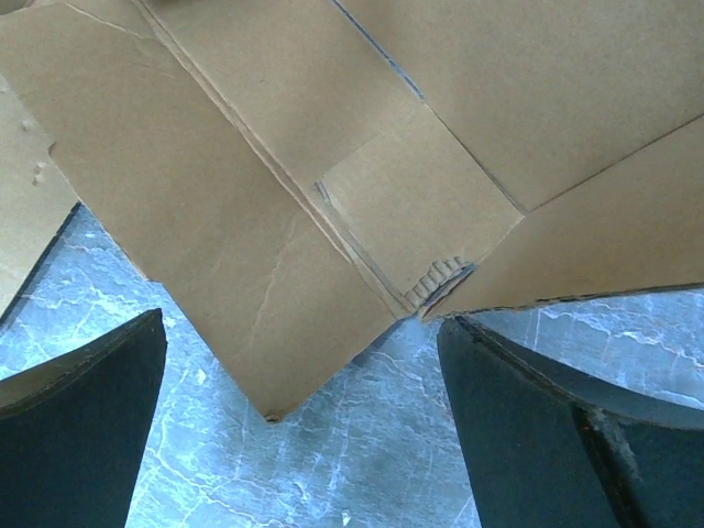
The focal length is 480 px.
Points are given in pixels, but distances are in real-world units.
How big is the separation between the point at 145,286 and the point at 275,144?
0.244ft

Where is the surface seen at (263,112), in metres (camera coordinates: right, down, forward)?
(-0.035, -0.059, 0.184)

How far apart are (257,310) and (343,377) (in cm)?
4.0

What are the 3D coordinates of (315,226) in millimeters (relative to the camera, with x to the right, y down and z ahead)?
(-14, -14, 181)

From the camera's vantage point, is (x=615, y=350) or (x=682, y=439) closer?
(x=682, y=439)

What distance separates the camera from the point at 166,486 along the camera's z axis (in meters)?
0.168

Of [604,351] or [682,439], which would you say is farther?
[604,351]

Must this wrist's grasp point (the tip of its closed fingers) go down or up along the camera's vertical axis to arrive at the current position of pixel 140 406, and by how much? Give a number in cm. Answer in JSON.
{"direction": "down", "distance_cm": 2.0}

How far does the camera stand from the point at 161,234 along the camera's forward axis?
17.1 centimetres

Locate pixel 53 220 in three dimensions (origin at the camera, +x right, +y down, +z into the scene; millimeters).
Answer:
(-118, -17, 176)

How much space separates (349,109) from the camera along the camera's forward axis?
0.186 metres

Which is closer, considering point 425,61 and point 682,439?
point 682,439

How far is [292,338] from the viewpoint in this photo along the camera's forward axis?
0.174 meters

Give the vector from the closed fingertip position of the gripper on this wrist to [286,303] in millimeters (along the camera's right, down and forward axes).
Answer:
(-8, -3, 27)

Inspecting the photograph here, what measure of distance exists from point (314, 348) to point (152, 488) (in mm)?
79

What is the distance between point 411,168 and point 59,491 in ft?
0.494

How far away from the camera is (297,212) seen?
0.181 meters

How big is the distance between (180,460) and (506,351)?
126 mm

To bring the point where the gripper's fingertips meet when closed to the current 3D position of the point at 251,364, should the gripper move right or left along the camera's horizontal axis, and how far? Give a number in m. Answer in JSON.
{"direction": "left", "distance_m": 0.021}

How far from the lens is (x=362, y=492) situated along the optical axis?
6.75 inches

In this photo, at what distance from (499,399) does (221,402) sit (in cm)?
10.6

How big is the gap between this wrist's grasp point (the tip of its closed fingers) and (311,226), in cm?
4.5

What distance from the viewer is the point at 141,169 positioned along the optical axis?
17.4 cm

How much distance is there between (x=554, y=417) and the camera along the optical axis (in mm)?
83

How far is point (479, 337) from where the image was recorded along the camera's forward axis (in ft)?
0.393
